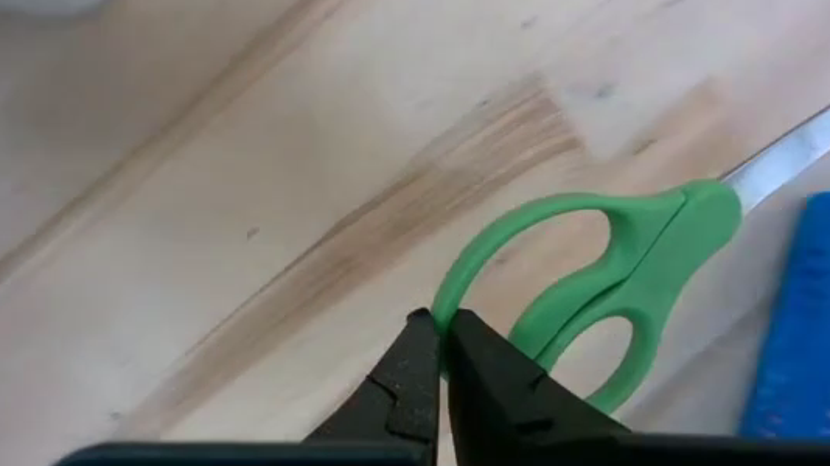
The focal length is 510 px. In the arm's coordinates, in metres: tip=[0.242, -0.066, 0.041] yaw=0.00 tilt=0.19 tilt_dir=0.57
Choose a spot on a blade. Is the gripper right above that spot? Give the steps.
Blade: pixel (785, 157)
Spot straight below the gripper: (392, 263)
Gap right in the picture ≈ 0.142 m
Gap up in the picture ≈ 0.032 m
Picture right, in the arm's axes = (cos(yaw), sin(yaw)) = (cos(0.00), sin(0.00)) = (1.000, 0.000)
Picture up, in the arm's axes = (-sin(yaw), cos(yaw)) = (0.000, 1.000)
Move = gap right · picture right + gap up · picture up = 0.142 · (1.000, 0.000) + 0.032 · (0.000, 1.000) = (0.142, 0.032) m
New position = tip + move = (0.242, -0.066) + (0.142, 0.032) = (0.384, -0.034) m
Length of the move = √(0.142² + 0.032²) = 0.146 m
Lined up (within 0.02 m)? 0.146 ≥ 0.02, so no
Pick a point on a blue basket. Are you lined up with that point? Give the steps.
Blue basket: pixel (816, 386)
Spot straight below the gripper: (392, 263)
Gap right in the picture ≈ 0.143 m
Gap up in the picture ≈ -0.044 m
Picture right, in the arm's axes = (cos(yaw), sin(yaw)) = (cos(0.00), sin(0.00)) = (1.000, 0.000)
Picture up, in the arm's axes = (-sin(yaw), cos(yaw)) = (0.000, 1.000)
Move = gap right · picture right + gap up · picture up = 0.143 · (1.000, 0.000) + (-0.044) · (0.000, 1.000) = (0.143, -0.044) m
New position = tip + move = (0.242, -0.066) + (0.143, -0.044) = (0.385, -0.110) m
Length of the move = √(0.143² + (-0.044)²) = 0.150 m
Lined up (within 0.02 m)? 0.150 ≥ 0.02, so no
